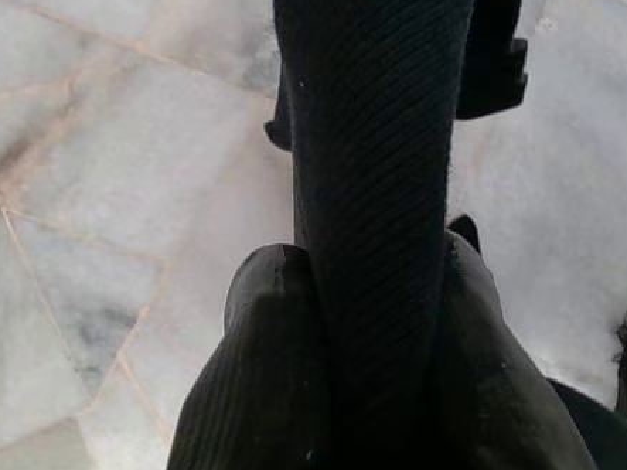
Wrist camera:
Operator: Report the depth value at pixel [329, 156]. Report lengths in centimetres. Digits only.
Robot: 6.3
Operator: Camera-to-pixel [145, 116] range? Report lengths in centimetres. Digits only.
Robot: 66.6
Operator: How far away from the viewer does pixel [184, 228] sit? Report lengths in centimetres. Digits only.
Robot: 66.1
Operator: How far into the scene is pixel [47, 222], counting from the camera? Report lengths in centimetres. Digits only.
Robot: 68.2
Operator: How much is the distance from pixel [184, 228] to pixel [358, 426]? Report lengths in centimetres. Digits only.
Robot: 62.0
